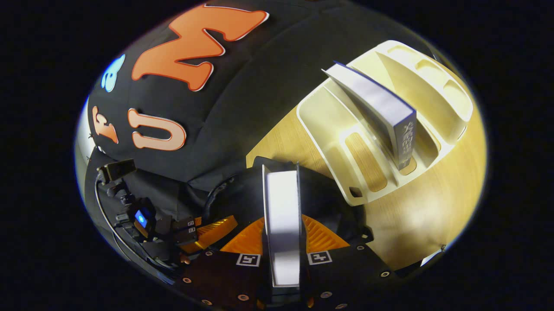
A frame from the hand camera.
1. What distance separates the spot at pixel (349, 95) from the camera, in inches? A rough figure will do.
7
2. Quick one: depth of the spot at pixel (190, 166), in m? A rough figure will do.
0.73
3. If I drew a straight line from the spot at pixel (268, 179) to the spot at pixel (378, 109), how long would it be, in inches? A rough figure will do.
5
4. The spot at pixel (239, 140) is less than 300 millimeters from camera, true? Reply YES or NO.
NO
